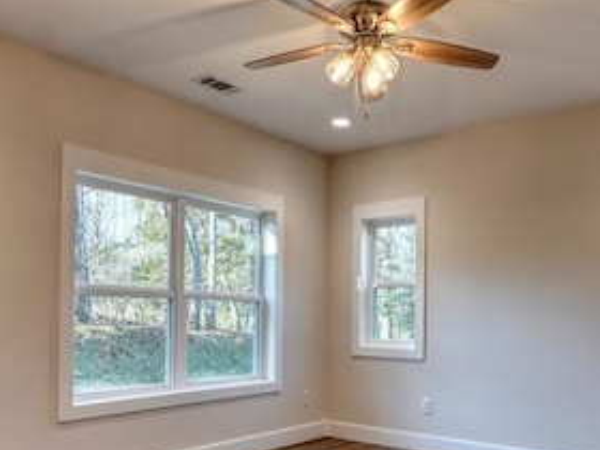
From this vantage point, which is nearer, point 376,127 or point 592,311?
point 592,311

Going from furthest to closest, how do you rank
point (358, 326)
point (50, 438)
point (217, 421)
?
point (358, 326) > point (217, 421) > point (50, 438)

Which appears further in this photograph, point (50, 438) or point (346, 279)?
point (346, 279)

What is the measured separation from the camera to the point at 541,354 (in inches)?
163

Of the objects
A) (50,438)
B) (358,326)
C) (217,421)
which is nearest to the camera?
(50,438)

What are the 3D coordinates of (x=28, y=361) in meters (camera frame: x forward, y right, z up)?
(3.43, -1.55, -0.80)

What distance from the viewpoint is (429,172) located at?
16.4ft

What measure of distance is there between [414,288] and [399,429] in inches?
48.3

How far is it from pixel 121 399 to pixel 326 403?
2166 millimetres

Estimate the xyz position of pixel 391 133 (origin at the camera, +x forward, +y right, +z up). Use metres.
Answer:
(5.04, 0.77, 0.72)

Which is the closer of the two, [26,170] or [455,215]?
[26,170]

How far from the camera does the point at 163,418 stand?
407 centimetres

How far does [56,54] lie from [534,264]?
3437mm

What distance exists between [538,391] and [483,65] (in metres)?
2.51

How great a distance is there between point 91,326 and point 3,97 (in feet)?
4.63

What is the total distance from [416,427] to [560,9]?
326 centimetres

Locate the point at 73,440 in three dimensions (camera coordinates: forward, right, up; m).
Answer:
(3.56, -1.38, -1.33)

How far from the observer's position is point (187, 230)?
454 centimetres

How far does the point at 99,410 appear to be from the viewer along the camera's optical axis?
3.70 metres

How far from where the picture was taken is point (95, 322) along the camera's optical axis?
3.89 meters

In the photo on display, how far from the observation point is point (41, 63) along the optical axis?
3728 millimetres

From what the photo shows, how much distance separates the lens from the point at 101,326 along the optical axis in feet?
12.9

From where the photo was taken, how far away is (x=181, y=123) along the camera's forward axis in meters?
4.44
